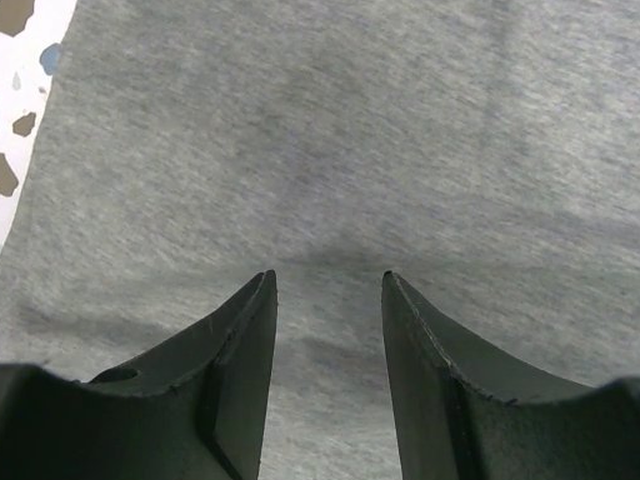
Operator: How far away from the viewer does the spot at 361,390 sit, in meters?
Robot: 0.195 m or so.
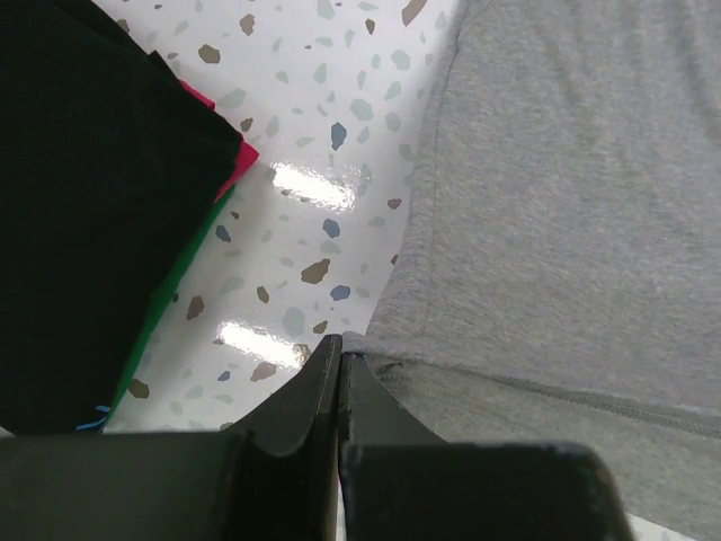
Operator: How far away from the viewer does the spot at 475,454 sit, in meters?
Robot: 0.033 m or so.
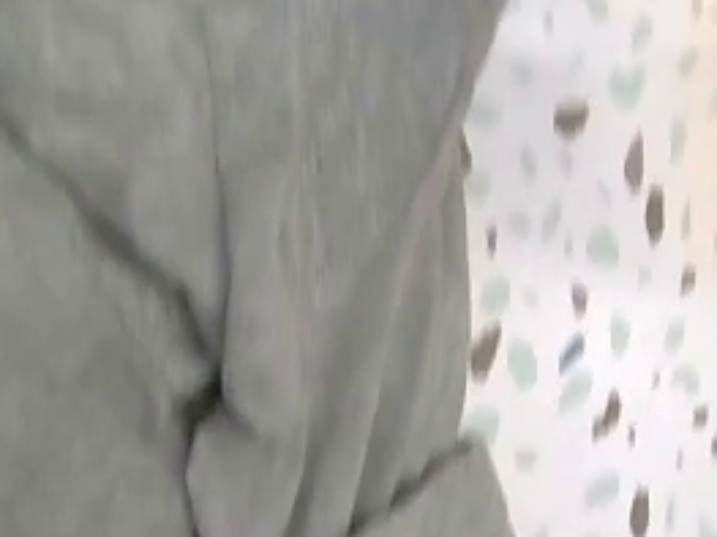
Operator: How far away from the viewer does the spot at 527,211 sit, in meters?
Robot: 0.397 m or so.
